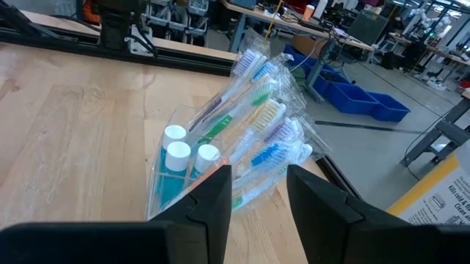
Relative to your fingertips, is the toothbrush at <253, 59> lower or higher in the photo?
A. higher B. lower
A
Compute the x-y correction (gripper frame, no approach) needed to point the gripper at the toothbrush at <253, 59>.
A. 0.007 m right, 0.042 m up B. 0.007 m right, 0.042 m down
A
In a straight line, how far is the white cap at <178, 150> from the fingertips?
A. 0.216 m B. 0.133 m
B
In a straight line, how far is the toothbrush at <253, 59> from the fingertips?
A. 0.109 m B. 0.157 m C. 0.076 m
B
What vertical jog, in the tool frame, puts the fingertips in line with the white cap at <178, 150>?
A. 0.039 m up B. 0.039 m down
B
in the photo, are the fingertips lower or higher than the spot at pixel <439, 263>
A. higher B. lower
A
